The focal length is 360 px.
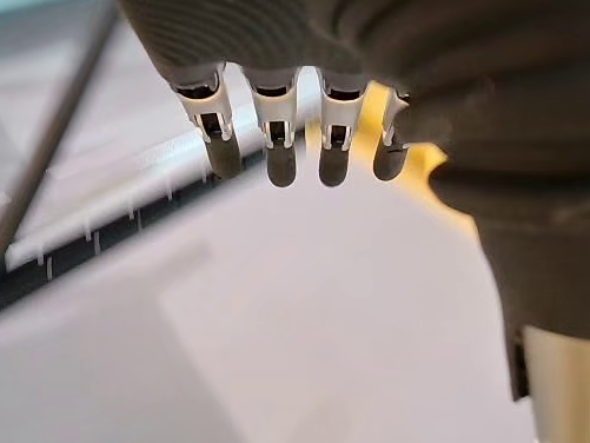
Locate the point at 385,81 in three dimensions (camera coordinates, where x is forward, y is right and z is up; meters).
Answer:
(0.072, 0.019, 0.028)

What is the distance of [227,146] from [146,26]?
0.272ft

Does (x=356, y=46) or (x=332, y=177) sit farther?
(x=332, y=177)

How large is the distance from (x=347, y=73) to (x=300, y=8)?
0.081ft

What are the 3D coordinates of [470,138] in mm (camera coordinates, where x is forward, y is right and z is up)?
(61, 31, 14)

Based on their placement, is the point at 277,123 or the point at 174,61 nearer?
the point at 174,61

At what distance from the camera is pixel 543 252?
0.066m

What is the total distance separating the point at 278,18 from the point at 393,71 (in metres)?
0.026

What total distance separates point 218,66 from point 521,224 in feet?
0.272

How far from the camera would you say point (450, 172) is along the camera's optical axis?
7.0cm

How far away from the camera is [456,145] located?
6.4 cm

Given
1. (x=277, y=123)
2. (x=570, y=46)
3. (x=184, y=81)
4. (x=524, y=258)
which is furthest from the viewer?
(x=277, y=123)

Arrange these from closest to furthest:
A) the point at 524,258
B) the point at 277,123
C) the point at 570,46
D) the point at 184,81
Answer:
the point at 570,46, the point at 524,258, the point at 184,81, the point at 277,123

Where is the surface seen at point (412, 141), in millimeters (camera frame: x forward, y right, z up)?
(76, 25, 17)

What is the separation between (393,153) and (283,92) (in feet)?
0.155

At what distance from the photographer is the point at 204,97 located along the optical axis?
12.0 centimetres

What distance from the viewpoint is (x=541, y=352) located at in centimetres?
8.2

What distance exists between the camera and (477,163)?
6.4 centimetres

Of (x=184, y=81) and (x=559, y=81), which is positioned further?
(x=184, y=81)

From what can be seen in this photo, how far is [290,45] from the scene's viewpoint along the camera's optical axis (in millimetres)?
80

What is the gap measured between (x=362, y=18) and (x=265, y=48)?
0.087 ft

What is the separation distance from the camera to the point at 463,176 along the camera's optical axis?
0.221 ft

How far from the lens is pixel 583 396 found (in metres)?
0.081
